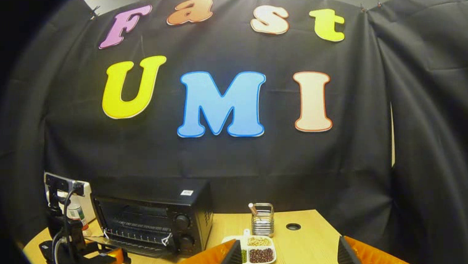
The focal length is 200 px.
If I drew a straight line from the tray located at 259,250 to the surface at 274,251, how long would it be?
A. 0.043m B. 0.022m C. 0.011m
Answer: A.
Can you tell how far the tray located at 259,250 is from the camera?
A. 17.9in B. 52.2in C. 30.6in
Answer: A.
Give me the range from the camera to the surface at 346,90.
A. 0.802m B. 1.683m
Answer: A.
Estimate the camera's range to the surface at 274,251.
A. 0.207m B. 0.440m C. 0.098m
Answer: B.
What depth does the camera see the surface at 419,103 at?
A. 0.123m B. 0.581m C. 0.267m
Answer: B.
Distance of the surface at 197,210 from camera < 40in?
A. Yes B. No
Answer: A.
